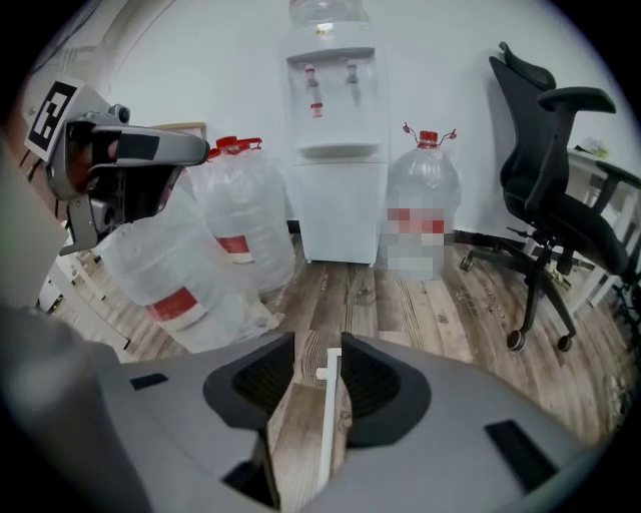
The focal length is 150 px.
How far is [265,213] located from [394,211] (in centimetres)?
41.8

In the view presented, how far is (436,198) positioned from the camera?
0.376 m

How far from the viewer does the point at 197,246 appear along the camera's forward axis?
0.856ft

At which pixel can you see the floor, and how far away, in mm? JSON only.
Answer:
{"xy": [401, 291], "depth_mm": 487}

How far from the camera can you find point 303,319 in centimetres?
43.3

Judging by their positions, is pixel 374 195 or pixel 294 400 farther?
pixel 374 195

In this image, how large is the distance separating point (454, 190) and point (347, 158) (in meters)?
0.347

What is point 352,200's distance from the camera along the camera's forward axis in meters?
0.447

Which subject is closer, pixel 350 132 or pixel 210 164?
pixel 210 164

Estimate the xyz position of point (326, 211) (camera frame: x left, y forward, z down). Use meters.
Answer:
(-0.014, 0.485, -0.158)

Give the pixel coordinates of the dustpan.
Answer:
(328, 420)

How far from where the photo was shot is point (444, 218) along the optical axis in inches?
15.88

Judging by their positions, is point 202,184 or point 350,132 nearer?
point 202,184

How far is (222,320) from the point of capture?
1.068 ft

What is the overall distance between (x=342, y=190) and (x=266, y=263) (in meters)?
0.319

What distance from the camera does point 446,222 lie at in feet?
1.359

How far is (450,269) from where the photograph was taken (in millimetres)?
545

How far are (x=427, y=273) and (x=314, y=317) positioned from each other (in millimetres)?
447

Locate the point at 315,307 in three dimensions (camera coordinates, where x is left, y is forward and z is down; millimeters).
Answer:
(18, 466, 149)
